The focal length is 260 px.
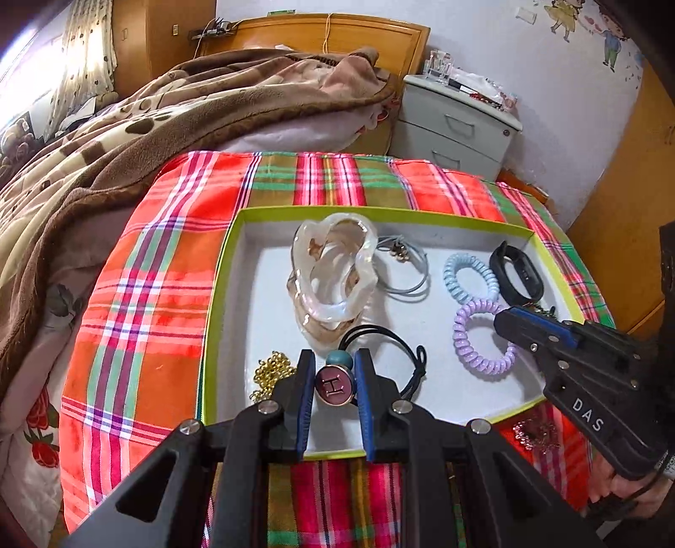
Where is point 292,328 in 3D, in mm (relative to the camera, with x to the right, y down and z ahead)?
(-25, 23, 153)

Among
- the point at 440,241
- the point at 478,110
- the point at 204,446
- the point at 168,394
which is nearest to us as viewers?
the point at 204,446

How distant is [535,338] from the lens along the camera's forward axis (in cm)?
11.6

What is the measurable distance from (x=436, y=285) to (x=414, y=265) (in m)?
0.023

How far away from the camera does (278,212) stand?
0.566ft

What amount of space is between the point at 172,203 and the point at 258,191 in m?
0.088

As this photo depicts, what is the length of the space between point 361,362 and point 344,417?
4.1 cm

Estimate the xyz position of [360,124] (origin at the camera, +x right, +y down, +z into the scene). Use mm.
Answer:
(70, -429, 575)

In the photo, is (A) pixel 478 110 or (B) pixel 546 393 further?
(A) pixel 478 110

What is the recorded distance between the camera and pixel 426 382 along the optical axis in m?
0.140

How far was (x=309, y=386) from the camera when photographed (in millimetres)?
97

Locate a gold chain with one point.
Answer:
(270, 375)

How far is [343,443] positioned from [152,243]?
0.202 m

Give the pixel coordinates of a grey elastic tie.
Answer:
(405, 270)

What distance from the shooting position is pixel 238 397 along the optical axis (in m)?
0.123

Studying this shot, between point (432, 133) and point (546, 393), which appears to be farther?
point (432, 133)

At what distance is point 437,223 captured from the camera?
0.194m

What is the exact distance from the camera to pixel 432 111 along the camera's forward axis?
0.633 m

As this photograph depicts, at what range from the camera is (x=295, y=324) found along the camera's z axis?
154mm
